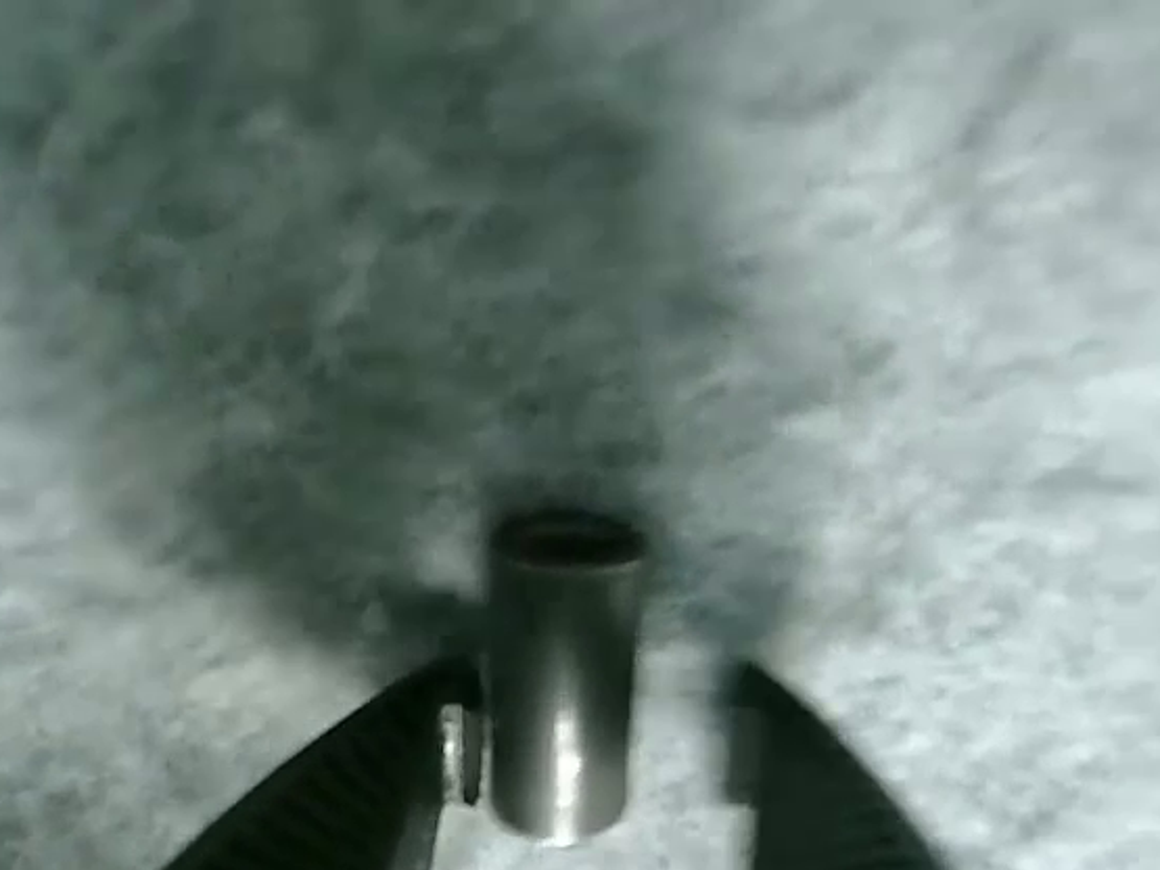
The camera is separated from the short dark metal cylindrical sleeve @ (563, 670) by 0.103 m.
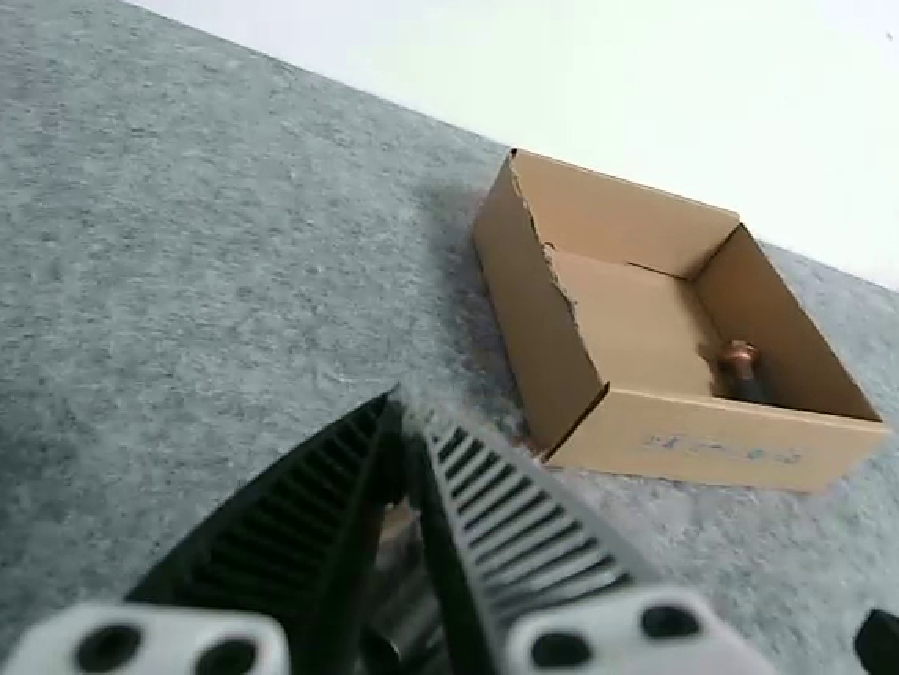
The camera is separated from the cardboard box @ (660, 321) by 0.387 m.
